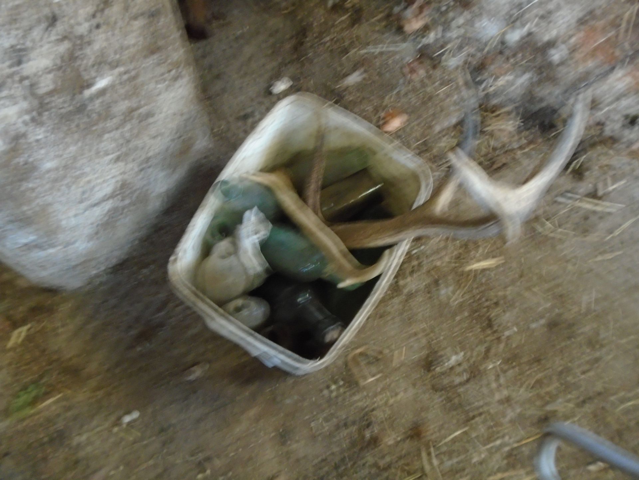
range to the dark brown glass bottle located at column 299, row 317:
95.7 centimeters
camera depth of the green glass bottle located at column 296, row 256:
96.7 centimeters
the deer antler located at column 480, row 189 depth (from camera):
83.9 centimeters
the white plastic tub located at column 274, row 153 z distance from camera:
102.0 centimeters
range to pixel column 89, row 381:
106.0 centimeters
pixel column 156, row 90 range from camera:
92.6 centimeters
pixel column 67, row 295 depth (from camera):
109.5 centimeters
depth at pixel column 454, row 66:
127.7 centimeters
